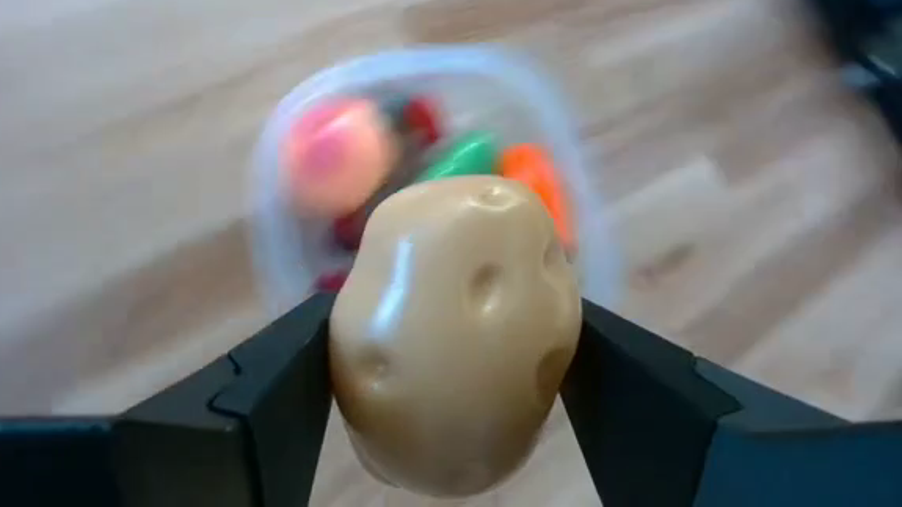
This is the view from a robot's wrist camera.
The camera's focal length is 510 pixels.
How far apart sideways are the gripper tips and the beige potato seen at 454,327, and in what direction? Use m.
0.003 meters left
